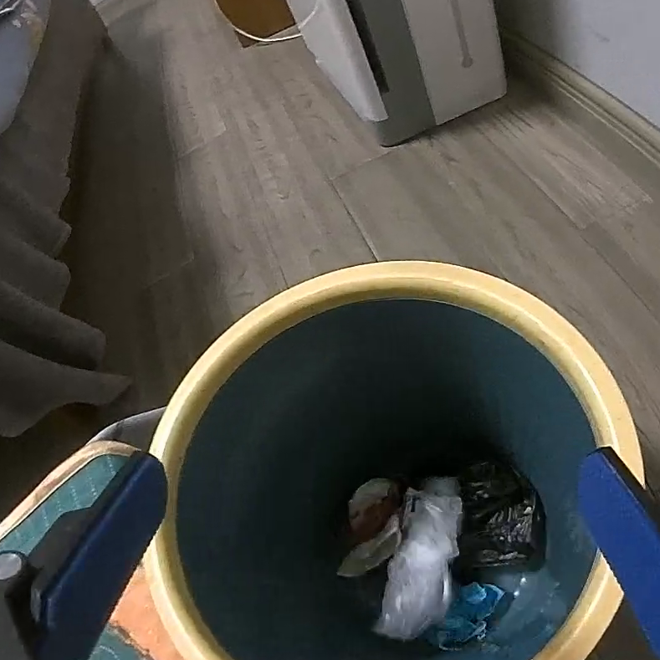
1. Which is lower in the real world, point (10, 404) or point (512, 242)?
point (512, 242)
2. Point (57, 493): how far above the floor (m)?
0.237 metres
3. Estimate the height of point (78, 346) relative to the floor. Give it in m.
0.122 metres
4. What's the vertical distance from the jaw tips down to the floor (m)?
0.370 metres
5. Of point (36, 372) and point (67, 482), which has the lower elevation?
point (36, 372)
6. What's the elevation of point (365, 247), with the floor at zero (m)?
0.000 metres
